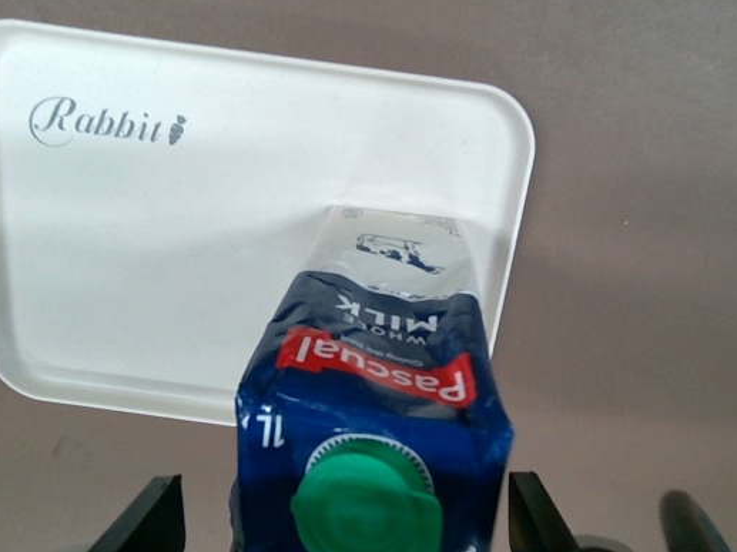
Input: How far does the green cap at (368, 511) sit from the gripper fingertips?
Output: 4 centimetres
